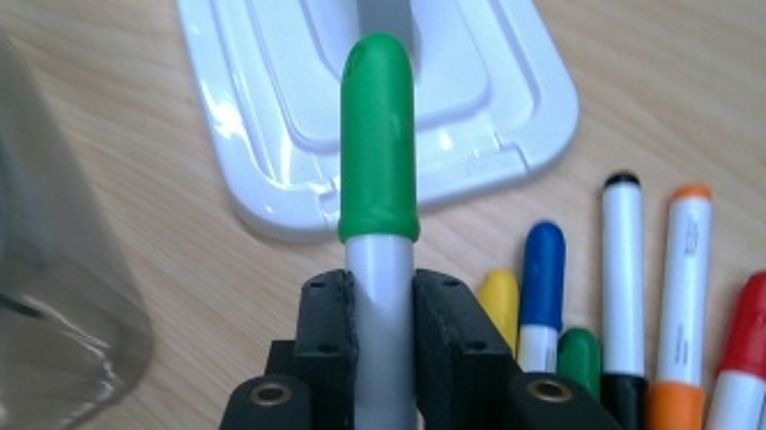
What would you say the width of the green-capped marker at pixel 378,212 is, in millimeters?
Around 16 millimeters, I'd say.
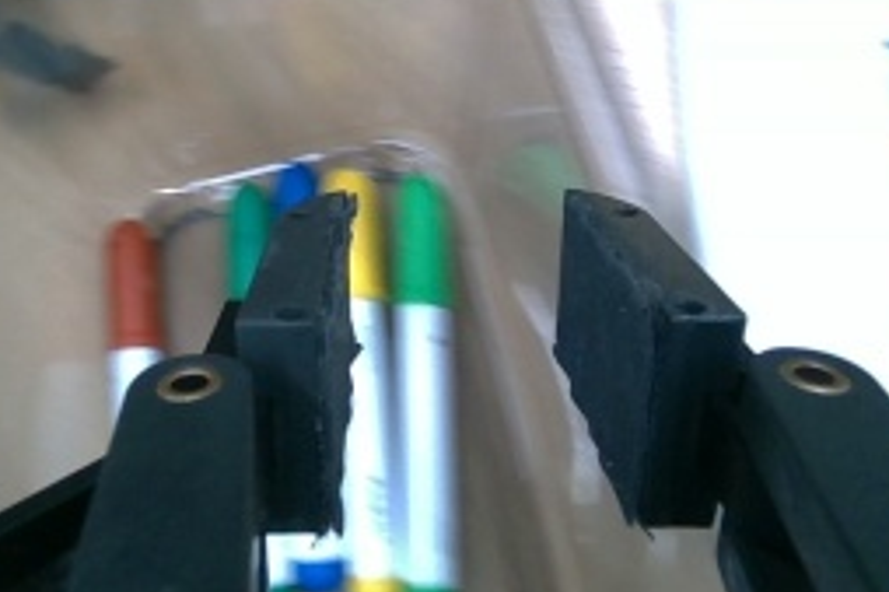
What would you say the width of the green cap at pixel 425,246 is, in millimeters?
Around 18 millimeters, I'd say.
